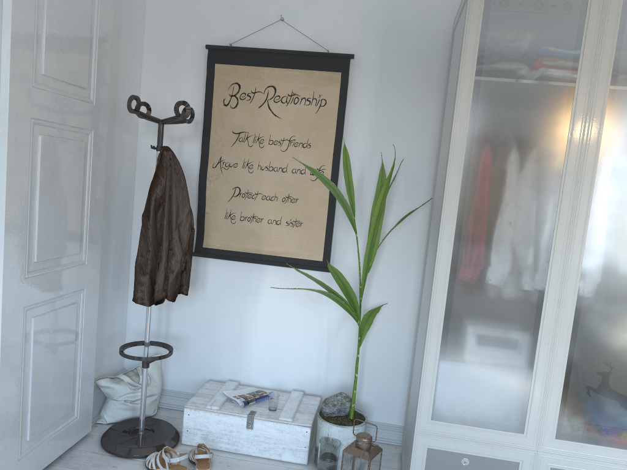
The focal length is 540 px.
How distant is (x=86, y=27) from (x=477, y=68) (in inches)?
152

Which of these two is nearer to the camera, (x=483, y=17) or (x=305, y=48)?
(x=305, y=48)

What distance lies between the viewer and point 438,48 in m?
2.74

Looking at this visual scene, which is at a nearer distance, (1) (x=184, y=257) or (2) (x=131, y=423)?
(1) (x=184, y=257)

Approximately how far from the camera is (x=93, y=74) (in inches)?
93.7

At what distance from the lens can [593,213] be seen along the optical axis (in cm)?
418

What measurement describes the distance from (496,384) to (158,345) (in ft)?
8.30

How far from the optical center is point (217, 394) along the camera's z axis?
2.81 meters

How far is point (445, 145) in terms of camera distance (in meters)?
2.33

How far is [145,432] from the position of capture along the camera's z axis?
2.72 meters

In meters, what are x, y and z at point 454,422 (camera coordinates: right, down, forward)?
(1.13, 1.43, 4.36)

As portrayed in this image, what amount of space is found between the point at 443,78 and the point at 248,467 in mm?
2131

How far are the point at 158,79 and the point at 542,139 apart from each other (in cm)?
313

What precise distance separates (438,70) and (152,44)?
1.54 meters

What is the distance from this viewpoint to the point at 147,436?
268cm

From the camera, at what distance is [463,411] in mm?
4253

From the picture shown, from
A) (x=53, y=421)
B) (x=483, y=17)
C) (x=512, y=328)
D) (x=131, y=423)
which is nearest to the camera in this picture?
(x=53, y=421)

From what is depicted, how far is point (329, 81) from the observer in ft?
9.20

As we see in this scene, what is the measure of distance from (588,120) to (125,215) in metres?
2.29

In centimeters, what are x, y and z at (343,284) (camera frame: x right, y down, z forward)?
(13, 17, 237)

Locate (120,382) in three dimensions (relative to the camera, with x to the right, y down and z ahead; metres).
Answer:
(-1.02, 0.73, 2.86)

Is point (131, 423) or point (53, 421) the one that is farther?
point (131, 423)

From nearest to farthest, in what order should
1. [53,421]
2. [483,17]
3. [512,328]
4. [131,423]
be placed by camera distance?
[53,421] < [131,423] < [512,328] < [483,17]
